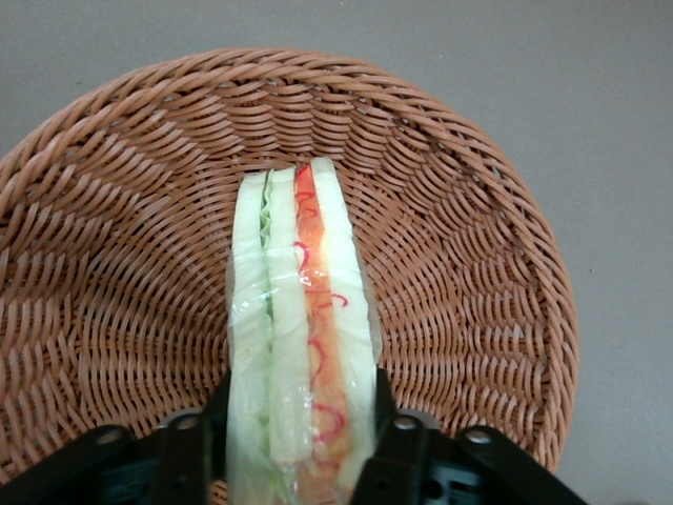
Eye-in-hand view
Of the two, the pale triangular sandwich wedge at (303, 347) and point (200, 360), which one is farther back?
point (200, 360)
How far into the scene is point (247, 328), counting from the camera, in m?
0.144 m
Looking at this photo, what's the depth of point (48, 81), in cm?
21.3 cm
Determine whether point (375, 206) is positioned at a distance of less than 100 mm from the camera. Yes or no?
no
